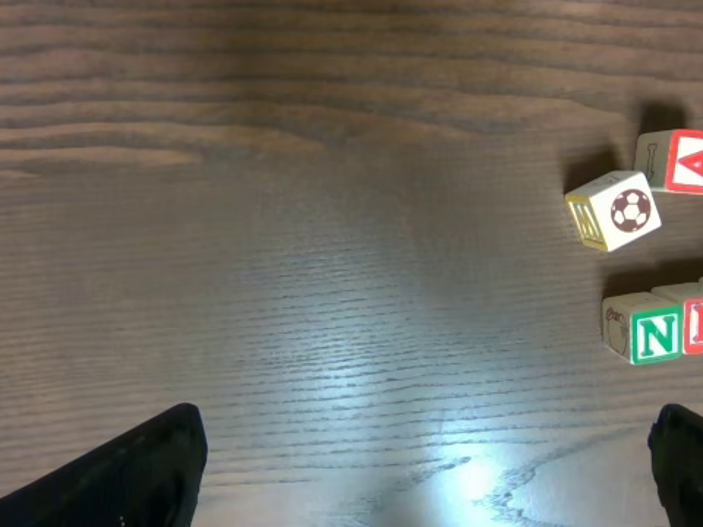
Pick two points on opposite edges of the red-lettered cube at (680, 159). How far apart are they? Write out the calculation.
Real size ≈ 3.1 cm
Endpoints: (677, 193), (683, 129)
Size in pixels = √((683 − 677)² + (193 − 129)²) = 64 px
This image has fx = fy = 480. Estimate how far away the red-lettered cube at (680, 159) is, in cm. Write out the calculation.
Distance = focal length × real size ÷ size in pixels = 480 × 3.1 ÷ 64 = 23.2 cm
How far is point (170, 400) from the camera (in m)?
0.250
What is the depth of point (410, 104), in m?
0.240
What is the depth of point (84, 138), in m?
0.224
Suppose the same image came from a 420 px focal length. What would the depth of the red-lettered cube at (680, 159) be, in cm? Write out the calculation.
Distance = focal length × real size ÷ size in pixels = 420 × 3.1 ÷ 64 = 20.3 cm
